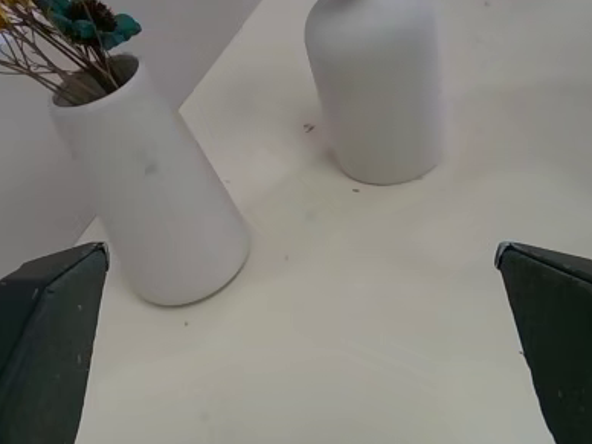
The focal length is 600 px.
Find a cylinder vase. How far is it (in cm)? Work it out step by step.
Location: (154, 206)
Opposite edges: (93, 208), (204, 154)
Size in the image = √((204 − 93)² + (208 − 154)²) = 123 px
Actual size ≈ 6.7 cm
Depth = focal length × actual size ÷ size in the image = 600 × 6.7 ÷ 123 = 32.7 cm
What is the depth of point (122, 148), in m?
0.292
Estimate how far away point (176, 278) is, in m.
0.344
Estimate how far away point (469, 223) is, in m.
0.339
